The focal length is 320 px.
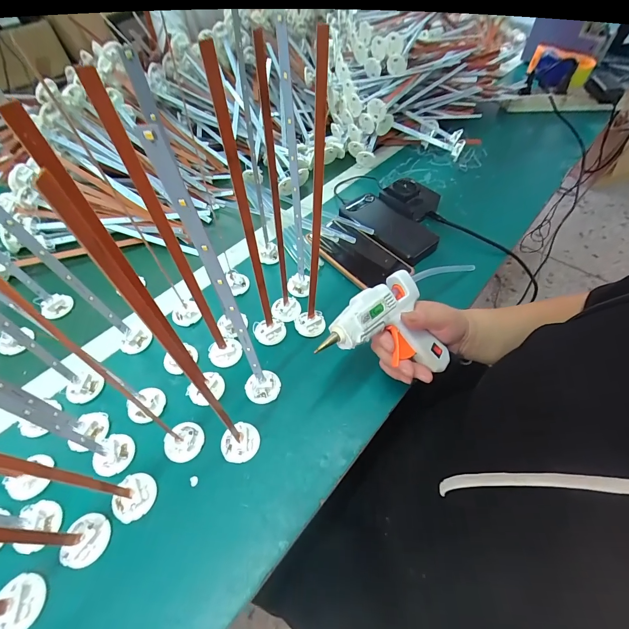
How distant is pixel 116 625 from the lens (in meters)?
0.263

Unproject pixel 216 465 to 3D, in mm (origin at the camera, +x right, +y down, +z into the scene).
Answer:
(-99, 152, 324)

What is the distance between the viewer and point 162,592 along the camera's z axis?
273mm

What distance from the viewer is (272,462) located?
324 millimetres

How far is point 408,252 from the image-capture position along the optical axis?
1.528ft

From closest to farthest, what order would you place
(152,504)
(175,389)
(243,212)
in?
(243,212) < (152,504) < (175,389)

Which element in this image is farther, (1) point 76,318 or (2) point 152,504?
(1) point 76,318

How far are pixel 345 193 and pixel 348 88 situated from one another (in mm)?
201

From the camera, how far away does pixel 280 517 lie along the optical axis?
298 mm

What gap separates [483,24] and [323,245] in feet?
3.608

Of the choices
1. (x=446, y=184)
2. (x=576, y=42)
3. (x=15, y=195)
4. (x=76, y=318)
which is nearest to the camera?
(x=76, y=318)

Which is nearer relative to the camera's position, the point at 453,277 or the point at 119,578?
the point at 119,578

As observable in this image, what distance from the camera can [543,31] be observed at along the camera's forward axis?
86.6 centimetres

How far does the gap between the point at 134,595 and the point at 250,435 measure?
0.507 ft

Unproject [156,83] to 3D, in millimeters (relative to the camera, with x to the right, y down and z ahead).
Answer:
(-290, -425, 592)

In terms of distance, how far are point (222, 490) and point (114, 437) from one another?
126 millimetres

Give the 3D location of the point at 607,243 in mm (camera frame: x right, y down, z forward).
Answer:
(1281, -308, 1408)

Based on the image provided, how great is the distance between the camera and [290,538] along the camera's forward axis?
289 millimetres

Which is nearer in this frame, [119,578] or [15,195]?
[119,578]

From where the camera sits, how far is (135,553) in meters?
0.287

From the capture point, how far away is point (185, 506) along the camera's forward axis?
12.00 inches

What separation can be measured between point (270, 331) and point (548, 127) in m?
0.780

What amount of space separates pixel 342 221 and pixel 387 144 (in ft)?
0.939
